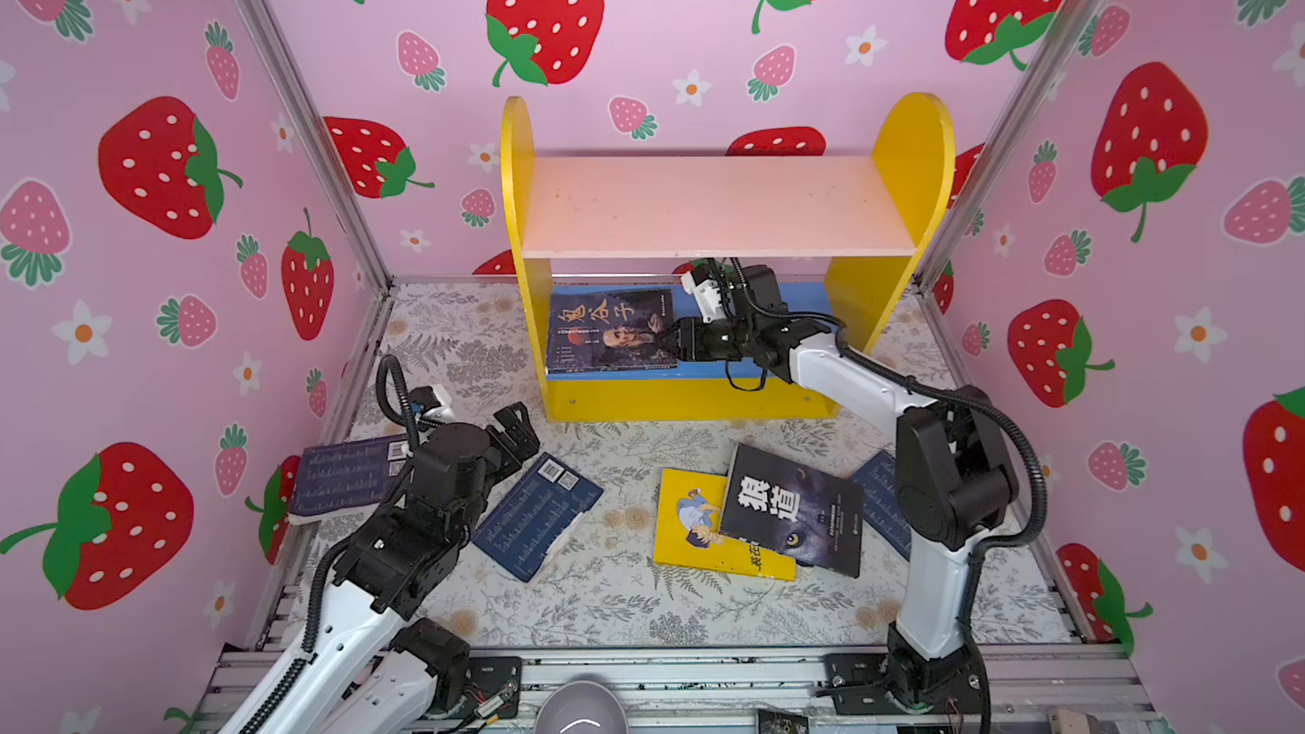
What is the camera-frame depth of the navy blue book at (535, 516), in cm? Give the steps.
Actual size ~ 17.6 cm
Edge pixels: (497, 560), (573, 471)
Size in pixels = sqrt((573 - 497)**2 + (560 - 471)**2) = 117 px
Focal length ~ 570 px
Depth = focal length * actual size / size in pixels = 570 * 17.6 / 117 = 85.7 cm
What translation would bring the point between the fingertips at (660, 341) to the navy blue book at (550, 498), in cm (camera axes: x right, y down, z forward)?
-17.7, 25.2, -0.9
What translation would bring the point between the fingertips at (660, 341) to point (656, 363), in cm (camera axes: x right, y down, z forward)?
-0.8, 3.3, -2.7
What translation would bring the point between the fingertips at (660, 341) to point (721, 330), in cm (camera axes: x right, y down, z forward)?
8.2, -1.7, -10.5
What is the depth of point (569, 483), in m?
0.937
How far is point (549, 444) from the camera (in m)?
0.991
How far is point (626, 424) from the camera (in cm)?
101.9
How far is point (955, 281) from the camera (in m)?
1.192
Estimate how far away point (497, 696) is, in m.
0.737
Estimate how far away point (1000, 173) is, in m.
1.044
